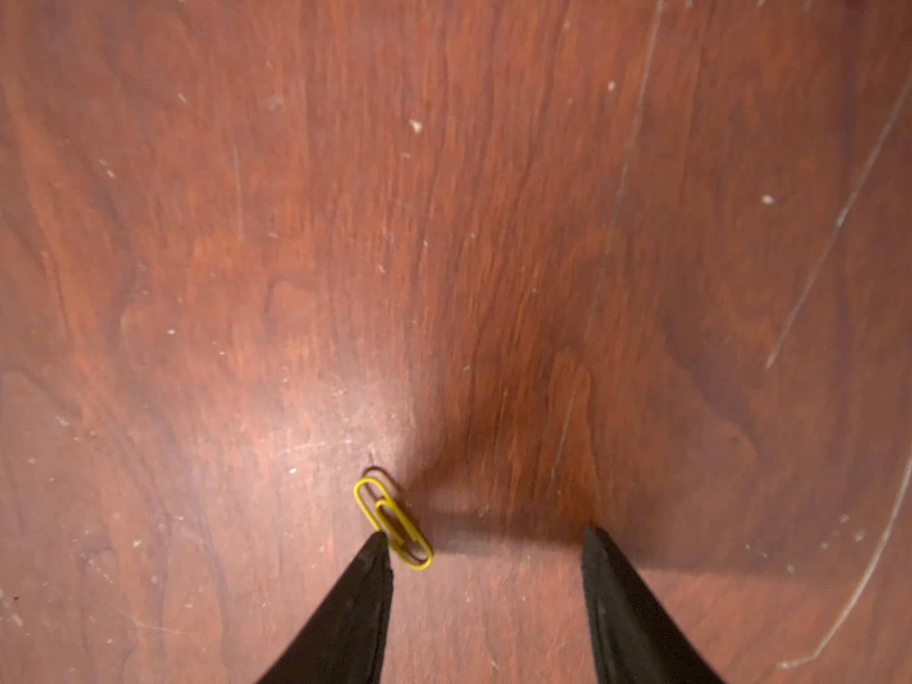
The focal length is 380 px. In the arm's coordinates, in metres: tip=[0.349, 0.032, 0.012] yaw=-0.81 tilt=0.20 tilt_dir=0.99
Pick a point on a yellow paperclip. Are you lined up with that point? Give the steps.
Yellow paperclip: pixel (381, 521)
Where the gripper would land: (492, 546)
Offset right in the image ≈ -0.028 m
Offset up in the image ≈ 0.005 m
Image right, in the arm's axes = (cos(yaw), sin(yaw)) = (cos(-0.81), sin(-0.81)) = (0.689, -0.724)
Image up, in the arm's axes = (-sin(yaw), cos(yaw)) = (0.724, 0.689)
Move = offset right × image right + offset up × image up = -0.028 × (0.689, -0.724) + 0.005 × (0.724, 0.689) = (-0.016, 0.024) m
Target = tip + move = (0.349, 0.032) + (-0.016, 0.024) = (0.333, 0.056) m
Distance to move = √((-0.016)² + 0.024²) = 0.029 m
Lined up (within 0.02 m)? 0.029 ≥ 0.02, so no
